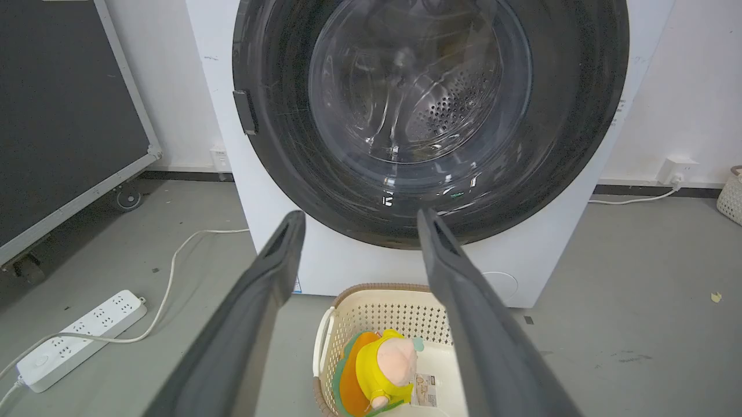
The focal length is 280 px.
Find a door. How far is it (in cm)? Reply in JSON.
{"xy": [573, 116], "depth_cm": 34.4}
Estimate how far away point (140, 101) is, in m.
0.969
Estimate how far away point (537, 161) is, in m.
0.382
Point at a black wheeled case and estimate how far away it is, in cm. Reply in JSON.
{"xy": [58, 116], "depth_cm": 73.3}
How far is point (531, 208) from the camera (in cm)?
41.5
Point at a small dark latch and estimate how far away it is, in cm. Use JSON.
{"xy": [246, 112], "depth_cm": 38.8}
